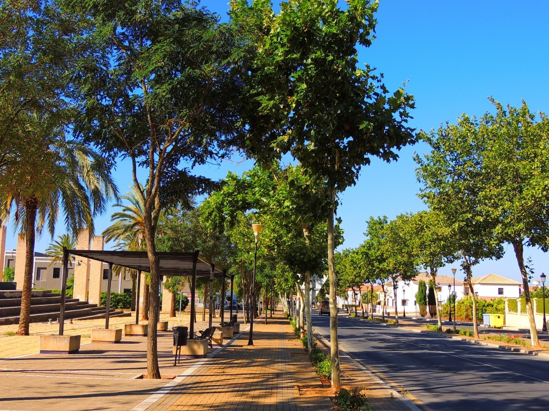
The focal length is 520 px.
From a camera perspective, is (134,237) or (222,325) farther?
(134,237)

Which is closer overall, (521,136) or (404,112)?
(404,112)

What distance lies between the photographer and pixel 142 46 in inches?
489

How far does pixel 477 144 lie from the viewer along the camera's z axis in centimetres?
2742

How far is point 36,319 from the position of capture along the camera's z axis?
3071cm

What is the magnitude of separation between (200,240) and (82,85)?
2592 centimetres

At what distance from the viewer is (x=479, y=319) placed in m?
61.1

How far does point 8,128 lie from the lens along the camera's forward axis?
1049 centimetres

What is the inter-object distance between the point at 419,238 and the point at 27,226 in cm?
2609

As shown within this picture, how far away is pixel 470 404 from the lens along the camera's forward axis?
1065cm

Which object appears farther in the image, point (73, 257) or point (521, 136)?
point (73, 257)

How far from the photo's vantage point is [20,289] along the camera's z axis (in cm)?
3810

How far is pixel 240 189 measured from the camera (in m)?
20.0

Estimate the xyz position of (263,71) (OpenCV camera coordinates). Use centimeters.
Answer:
(-24, -291, 1119)

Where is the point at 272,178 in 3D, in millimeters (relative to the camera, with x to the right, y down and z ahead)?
(-95, -1032, 20033)

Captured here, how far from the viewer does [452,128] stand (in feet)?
92.6

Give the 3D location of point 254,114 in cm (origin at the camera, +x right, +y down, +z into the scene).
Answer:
(-46, -206, 1164)

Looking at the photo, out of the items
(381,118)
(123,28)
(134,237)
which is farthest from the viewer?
(134,237)

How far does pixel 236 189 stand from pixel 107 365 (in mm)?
8303

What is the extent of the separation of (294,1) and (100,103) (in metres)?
5.19

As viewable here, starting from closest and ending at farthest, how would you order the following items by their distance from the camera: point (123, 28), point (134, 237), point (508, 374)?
point (123, 28) → point (508, 374) → point (134, 237)

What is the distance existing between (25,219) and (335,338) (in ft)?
64.3

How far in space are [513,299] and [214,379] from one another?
1884 inches
